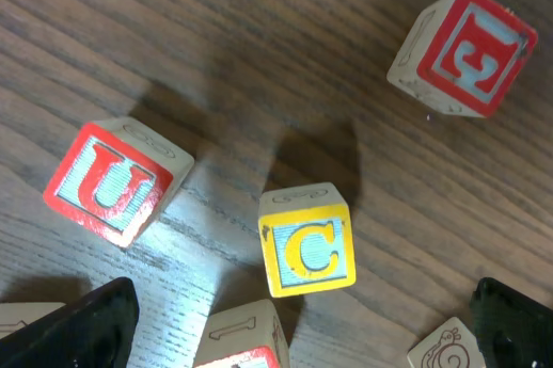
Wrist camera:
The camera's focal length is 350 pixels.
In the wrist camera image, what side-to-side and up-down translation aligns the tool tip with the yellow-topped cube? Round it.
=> The offset is 0 cm right and 1 cm up.
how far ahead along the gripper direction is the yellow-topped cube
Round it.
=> Approximately 2 cm.
